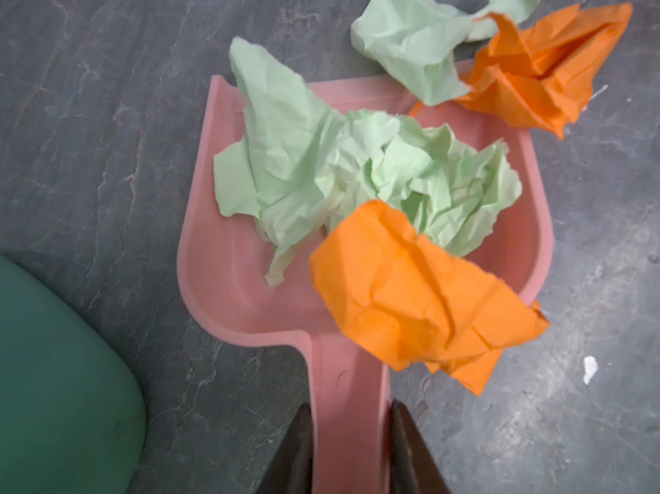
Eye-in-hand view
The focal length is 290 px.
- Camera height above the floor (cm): 15
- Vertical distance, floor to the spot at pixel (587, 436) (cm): 0
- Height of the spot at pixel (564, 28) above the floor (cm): 4
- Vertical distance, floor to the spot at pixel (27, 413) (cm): 5
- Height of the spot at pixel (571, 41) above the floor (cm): 4
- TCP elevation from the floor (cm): 5
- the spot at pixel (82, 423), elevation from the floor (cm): 4
